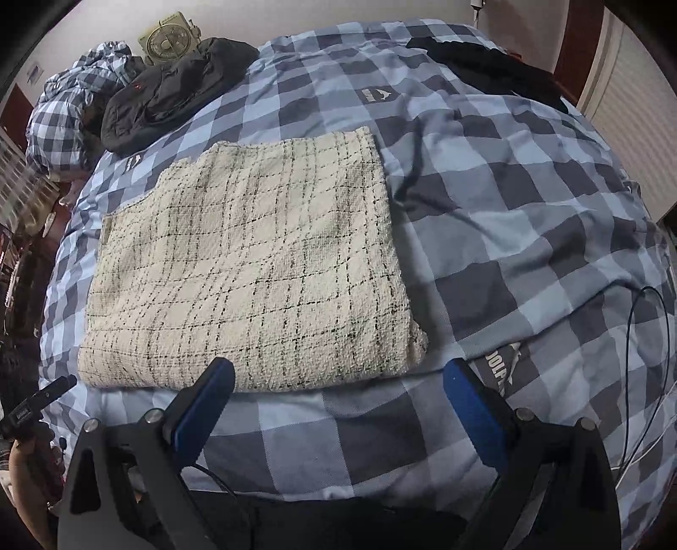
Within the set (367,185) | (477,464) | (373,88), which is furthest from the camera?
(373,88)

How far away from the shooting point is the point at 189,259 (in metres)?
0.296

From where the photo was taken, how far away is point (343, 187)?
28.2cm

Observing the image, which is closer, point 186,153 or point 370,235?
point 370,235

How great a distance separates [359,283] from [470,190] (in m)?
0.217

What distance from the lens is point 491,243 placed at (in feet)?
0.875

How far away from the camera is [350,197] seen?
0.274 meters

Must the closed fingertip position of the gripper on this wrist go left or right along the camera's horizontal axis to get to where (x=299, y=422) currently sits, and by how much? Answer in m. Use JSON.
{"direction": "left", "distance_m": 0.041}

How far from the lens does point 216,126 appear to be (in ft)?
1.431

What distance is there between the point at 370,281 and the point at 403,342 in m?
0.055

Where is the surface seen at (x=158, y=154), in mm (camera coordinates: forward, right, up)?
(451, -434, 322)

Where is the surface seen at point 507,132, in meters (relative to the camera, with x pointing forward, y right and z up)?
(0.326, 0.294, 0.275)

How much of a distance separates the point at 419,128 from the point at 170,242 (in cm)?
40.1

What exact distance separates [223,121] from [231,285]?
43.2 cm

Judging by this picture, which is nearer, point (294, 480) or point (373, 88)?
point (294, 480)

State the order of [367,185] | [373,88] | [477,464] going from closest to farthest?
[477,464], [367,185], [373,88]

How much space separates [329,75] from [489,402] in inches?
25.44

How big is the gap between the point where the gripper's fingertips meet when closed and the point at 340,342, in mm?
69

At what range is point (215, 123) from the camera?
0.443 metres

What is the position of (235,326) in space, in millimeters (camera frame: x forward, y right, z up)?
(222, -94, -34)

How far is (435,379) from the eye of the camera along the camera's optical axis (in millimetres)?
227

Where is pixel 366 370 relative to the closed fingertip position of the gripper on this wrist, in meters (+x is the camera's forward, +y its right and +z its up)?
(0.073, 0.020, -0.029)

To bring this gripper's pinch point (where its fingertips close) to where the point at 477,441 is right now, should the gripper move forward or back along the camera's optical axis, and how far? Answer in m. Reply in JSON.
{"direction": "back", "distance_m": 0.055}

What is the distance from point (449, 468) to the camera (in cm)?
19.3

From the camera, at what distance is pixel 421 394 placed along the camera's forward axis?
22.3 centimetres

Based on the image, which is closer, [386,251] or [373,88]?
[386,251]

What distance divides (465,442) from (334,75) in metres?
0.682
